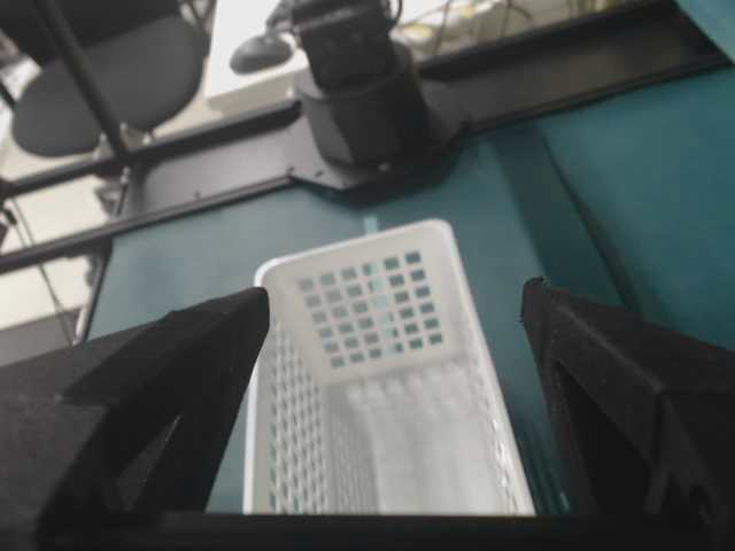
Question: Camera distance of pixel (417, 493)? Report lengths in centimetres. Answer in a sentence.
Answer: The distance between the lens and pixel (417, 493) is 49.0 centimetres.

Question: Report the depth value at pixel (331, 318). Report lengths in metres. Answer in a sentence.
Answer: The camera sees pixel (331, 318) at a depth of 0.544 metres.

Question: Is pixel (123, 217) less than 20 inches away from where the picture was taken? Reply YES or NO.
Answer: NO.

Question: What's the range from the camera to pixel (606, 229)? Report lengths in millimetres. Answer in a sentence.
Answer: In camera coordinates, pixel (606, 229) has a depth of 628 millimetres.

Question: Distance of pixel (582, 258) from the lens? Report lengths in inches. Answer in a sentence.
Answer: Seen from the camera, pixel (582, 258) lies at a depth of 24.0 inches.

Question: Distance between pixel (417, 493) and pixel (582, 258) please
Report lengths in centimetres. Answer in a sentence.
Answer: A string stretched from pixel (417, 493) to pixel (582, 258) would measure 24.4 centimetres.

